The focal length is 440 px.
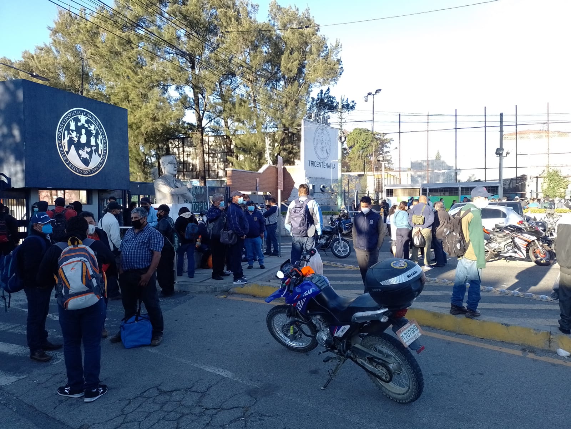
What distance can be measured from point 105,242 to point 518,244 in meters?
9.74

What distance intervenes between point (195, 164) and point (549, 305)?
35.6 meters

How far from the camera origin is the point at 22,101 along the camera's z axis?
11547 mm

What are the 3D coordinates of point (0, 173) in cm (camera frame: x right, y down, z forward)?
(-764, -109, 1177)

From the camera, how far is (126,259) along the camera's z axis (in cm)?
533

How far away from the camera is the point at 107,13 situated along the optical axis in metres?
29.1

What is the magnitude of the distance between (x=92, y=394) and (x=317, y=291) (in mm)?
2355

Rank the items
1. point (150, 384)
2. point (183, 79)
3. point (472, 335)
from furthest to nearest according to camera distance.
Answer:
point (183, 79)
point (472, 335)
point (150, 384)

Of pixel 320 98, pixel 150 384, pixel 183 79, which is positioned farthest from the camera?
pixel 320 98

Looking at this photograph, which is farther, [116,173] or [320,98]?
[320,98]

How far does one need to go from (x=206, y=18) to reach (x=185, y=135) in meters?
8.71

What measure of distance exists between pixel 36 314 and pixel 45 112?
894cm

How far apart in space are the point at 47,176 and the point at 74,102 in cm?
252

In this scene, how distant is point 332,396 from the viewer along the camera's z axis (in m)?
4.09

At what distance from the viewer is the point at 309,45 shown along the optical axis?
114 feet

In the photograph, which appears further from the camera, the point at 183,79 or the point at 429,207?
the point at 183,79

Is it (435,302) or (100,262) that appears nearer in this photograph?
(100,262)

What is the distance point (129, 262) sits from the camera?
17.5ft

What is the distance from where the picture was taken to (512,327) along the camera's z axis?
5.44 meters

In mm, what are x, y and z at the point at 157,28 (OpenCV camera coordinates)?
(-8874, -12945, 30578)

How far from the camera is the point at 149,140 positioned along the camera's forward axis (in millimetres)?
32031

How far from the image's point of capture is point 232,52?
3206 centimetres

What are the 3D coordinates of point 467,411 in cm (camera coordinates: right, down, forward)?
(156, 168, 376)
